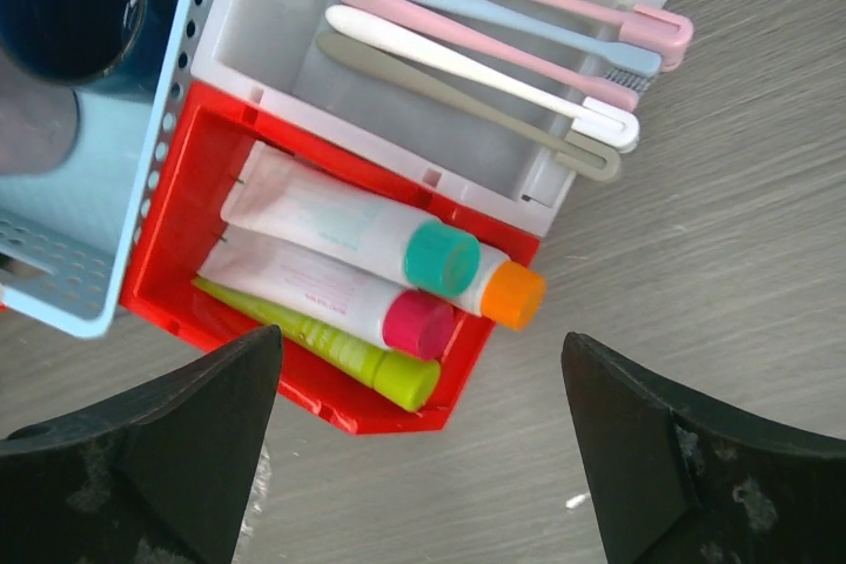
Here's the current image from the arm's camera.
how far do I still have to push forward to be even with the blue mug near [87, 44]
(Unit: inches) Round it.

7

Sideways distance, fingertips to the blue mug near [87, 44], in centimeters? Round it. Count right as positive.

-18

